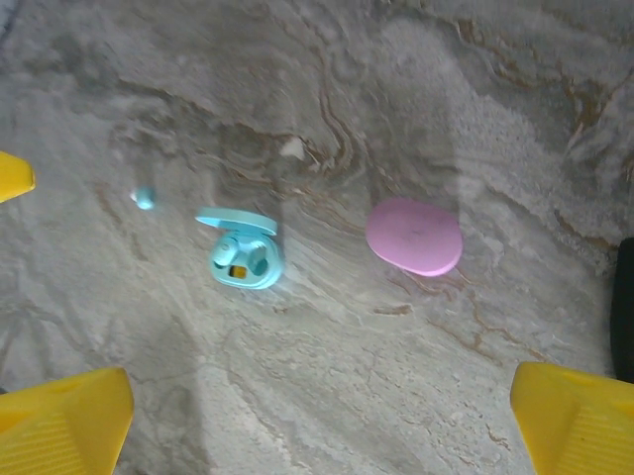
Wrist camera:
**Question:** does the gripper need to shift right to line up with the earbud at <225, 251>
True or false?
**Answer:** false

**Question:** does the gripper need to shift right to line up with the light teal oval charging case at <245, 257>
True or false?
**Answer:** false

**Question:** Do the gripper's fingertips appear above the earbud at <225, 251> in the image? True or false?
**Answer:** false

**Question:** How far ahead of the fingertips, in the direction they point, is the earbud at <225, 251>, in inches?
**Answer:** around 7.1 inches

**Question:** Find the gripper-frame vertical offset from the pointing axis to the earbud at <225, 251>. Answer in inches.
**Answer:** down 2.2 inches

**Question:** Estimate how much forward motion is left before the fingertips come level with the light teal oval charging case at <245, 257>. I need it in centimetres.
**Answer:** around 17.9 centimetres

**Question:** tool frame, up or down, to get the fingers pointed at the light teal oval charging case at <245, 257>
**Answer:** down

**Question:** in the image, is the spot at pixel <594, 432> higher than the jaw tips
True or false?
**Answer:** false

